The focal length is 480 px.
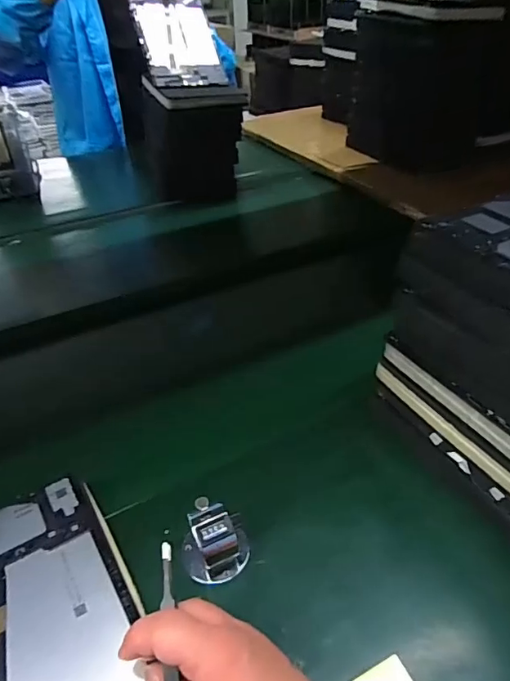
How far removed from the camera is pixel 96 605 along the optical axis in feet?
1.098

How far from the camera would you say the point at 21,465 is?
53.3 centimetres

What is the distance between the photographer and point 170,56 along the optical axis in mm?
965

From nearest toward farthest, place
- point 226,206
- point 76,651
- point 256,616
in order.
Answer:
point 76,651, point 256,616, point 226,206

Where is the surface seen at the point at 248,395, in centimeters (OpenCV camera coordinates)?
(-0.9, 8.2, 70.3)

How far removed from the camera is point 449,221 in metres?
0.384

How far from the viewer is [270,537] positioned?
0.394 metres

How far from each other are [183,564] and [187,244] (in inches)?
30.00

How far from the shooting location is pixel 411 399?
440 millimetres

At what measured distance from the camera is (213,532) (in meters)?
0.351

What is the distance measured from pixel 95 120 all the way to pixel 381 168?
0.709 meters

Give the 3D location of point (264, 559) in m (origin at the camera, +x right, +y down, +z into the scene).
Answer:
(0.008, 0.181, 0.383)

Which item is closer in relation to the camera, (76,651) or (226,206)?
(76,651)

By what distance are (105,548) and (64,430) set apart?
22.8 cm

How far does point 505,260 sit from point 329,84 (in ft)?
3.698

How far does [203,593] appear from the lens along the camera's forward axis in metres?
0.365

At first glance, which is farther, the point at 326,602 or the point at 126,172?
the point at 126,172

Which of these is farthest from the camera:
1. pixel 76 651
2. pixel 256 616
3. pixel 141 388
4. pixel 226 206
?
pixel 226 206

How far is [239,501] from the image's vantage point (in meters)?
0.409

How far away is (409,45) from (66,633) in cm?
102.1

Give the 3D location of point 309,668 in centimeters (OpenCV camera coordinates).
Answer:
(3.8, 23.0, 31.9)

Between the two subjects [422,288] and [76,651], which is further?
[422,288]

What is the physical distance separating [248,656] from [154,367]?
0.454 meters
